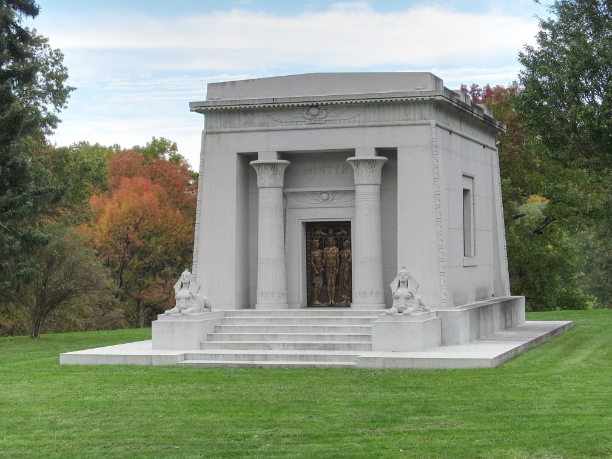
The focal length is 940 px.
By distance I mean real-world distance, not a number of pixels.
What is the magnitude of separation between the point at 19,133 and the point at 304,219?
7.83 meters

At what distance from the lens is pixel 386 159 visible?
1916cm

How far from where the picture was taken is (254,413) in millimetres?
11179

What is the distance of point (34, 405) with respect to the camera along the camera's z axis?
476 inches

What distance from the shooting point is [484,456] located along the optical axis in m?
8.77

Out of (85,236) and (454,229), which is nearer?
(454,229)

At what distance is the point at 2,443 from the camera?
9.79m

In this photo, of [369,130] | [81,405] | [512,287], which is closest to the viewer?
[81,405]

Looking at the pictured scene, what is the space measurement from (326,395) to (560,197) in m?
21.0

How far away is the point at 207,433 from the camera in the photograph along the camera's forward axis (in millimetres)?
10069

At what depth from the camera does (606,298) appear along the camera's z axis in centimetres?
5114

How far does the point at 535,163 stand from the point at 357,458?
31986 mm

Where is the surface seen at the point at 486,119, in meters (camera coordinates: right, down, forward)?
(4.31, -2.63, 22.41)

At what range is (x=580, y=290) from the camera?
62.1 m

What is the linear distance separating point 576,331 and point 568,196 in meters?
9.77

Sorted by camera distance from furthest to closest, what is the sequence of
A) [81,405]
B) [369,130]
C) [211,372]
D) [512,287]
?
1. [512,287]
2. [369,130]
3. [211,372]
4. [81,405]

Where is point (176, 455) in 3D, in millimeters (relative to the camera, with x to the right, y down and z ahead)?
(-1250, 2184, 9053)

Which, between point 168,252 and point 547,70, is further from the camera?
point 168,252

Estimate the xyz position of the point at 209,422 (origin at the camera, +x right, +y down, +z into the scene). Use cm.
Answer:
(-110, 220, 1062)

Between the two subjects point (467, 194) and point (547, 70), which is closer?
point (467, 194)

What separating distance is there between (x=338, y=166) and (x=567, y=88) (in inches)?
382

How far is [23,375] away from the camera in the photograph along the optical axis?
15.4m

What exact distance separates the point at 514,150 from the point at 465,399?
27435mm
